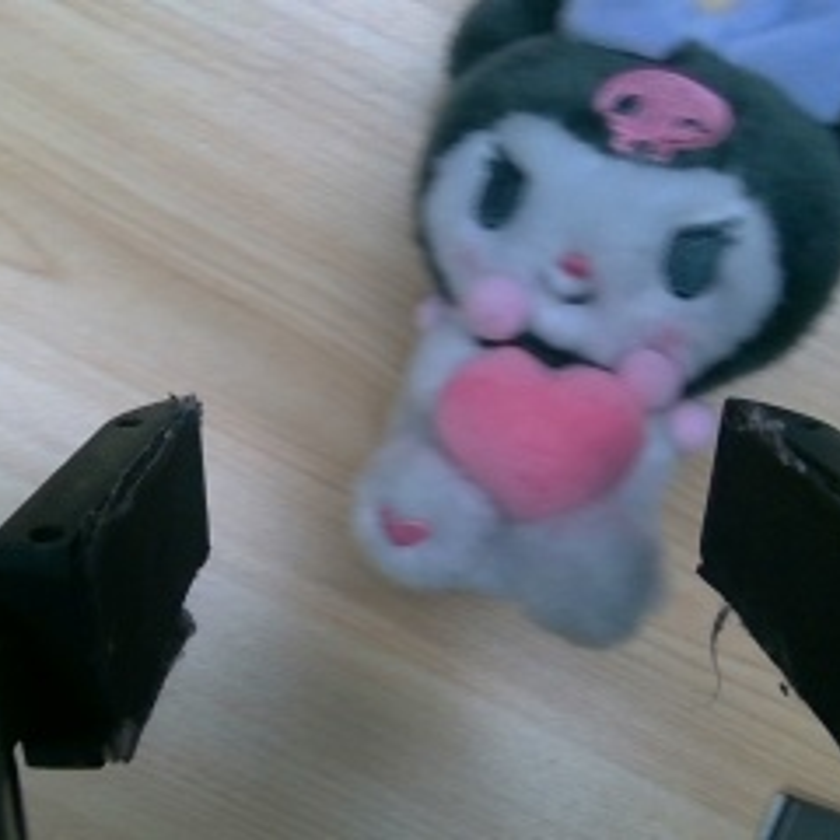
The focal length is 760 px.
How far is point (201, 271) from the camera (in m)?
0.157
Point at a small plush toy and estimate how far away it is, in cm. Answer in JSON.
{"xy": [677, 141], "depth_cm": 10.8}
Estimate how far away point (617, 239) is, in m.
0.109
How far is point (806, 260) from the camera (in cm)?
11.0
